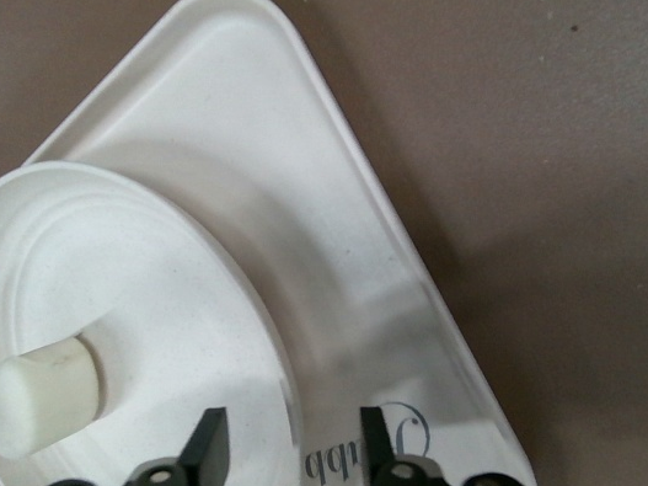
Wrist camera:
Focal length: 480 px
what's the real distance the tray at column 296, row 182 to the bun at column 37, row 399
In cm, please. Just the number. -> 13.9
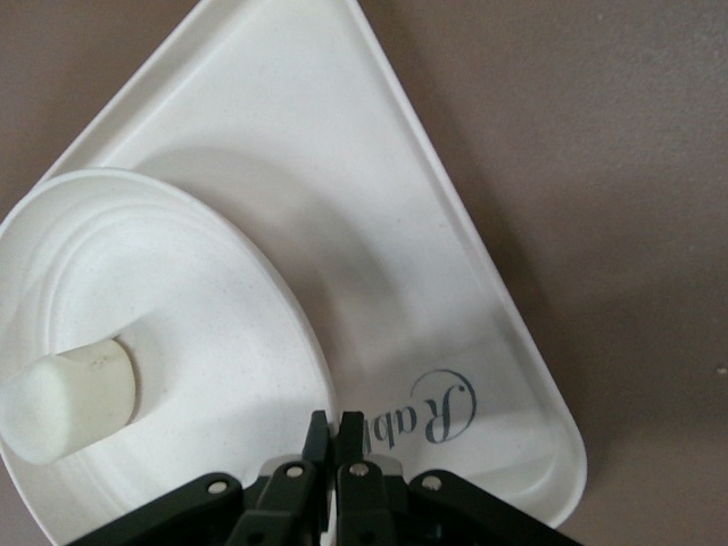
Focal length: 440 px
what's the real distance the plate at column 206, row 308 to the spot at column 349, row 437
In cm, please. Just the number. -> 7.6
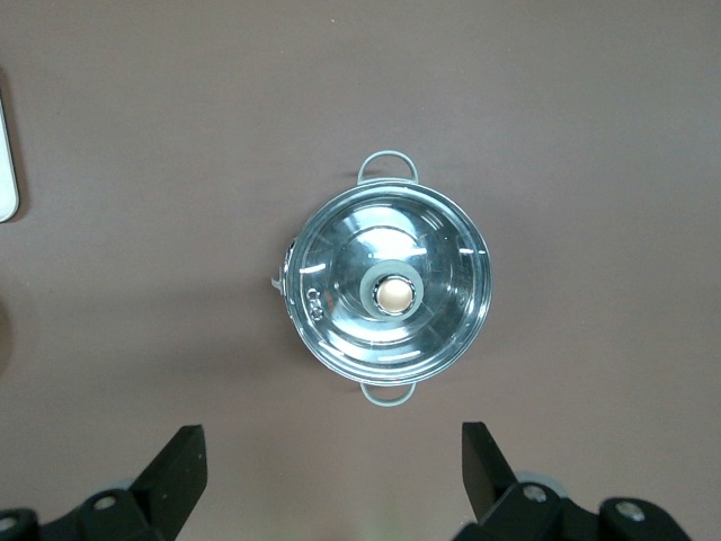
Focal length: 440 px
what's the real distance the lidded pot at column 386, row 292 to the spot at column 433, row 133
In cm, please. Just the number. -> 27.8
